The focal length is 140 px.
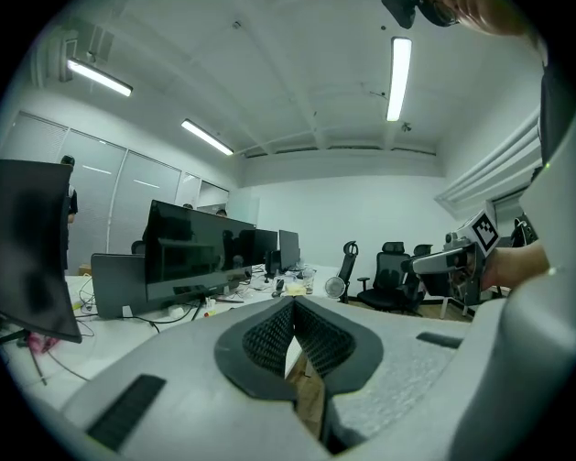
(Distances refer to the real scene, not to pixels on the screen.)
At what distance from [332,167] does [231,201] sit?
2.77m

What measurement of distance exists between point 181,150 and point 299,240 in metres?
3.26

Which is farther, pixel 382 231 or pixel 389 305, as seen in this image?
pixel 382 231

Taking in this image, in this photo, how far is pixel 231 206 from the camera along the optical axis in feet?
11.78

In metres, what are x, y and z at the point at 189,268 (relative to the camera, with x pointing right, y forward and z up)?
(-0.411, 0.497, -0.161)

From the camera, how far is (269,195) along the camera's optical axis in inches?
137.75

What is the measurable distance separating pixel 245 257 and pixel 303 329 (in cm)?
80.3

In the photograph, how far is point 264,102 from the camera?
2066 millimetres

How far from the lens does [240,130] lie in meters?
2.86

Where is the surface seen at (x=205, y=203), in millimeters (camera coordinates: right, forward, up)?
(-2021, 3084, 647)

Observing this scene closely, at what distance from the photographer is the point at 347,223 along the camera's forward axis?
2.68 metres

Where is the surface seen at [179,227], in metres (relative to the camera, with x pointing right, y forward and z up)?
(-0.415, 0.456, 0.010)

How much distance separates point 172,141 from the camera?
2.06 metres

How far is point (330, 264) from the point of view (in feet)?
8.91

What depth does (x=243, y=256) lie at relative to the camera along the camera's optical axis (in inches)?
32.11

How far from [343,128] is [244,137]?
2451 mm

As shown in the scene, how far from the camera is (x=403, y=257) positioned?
5.179 ft

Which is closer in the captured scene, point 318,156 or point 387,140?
point 387,140

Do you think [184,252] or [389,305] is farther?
[389,305]

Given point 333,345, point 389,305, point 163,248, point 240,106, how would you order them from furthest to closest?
point 240,106 > point 389,305 > point 163,248 > point 333,345

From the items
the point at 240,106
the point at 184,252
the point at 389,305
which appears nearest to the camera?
the point at 184,252

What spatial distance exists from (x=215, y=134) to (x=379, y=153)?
3900 millimetres

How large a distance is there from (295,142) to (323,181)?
4.578ft
